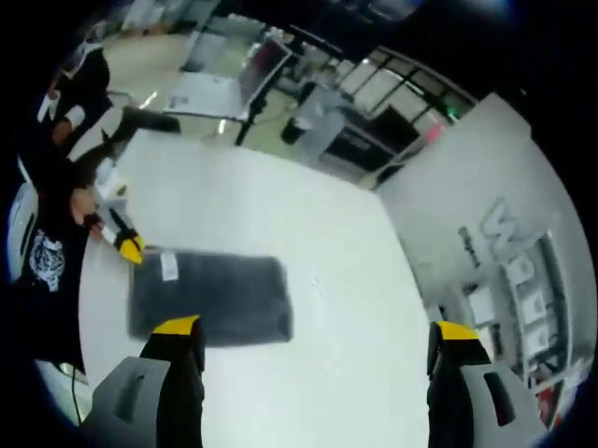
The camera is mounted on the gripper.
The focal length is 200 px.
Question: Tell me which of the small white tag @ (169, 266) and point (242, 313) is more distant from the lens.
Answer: Point (242, 313)

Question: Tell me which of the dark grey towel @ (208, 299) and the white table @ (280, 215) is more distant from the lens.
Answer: The white table

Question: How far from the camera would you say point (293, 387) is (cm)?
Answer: About 33.2 cm

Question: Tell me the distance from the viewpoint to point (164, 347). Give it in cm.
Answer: About 6.3 cm

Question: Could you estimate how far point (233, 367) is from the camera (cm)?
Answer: About 29.5 cm

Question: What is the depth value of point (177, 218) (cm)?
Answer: About 37.5 cm

